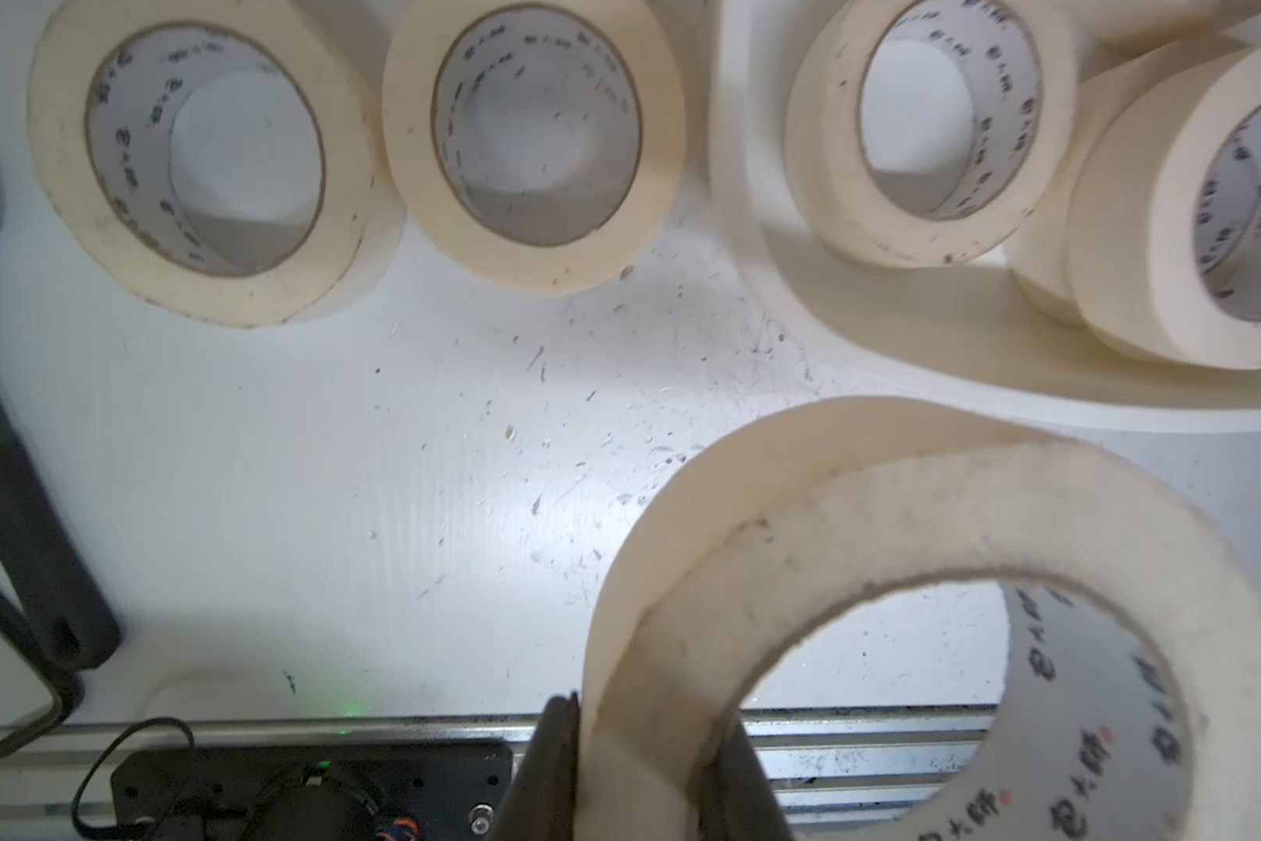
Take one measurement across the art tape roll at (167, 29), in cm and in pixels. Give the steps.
Physical size ≈ 12.1 cm
Edge pixels: (44, 187), (375, 103)
Size in pixels = √((375 − 44)² + (187 − 103)²) = 341 px
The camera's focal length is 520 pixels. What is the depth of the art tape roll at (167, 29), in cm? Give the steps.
Depth = focal length × physical size / size in pixels = 520 × 12.1 / 341 = 18.5 cm
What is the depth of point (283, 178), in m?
0.227
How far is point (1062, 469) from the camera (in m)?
0.066
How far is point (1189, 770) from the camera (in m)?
0.080
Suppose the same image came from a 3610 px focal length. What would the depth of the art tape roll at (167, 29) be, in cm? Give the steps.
Depth = focal length × physical size / size in pixels = 3610 × 12.1 / 341 = 128.1 cm
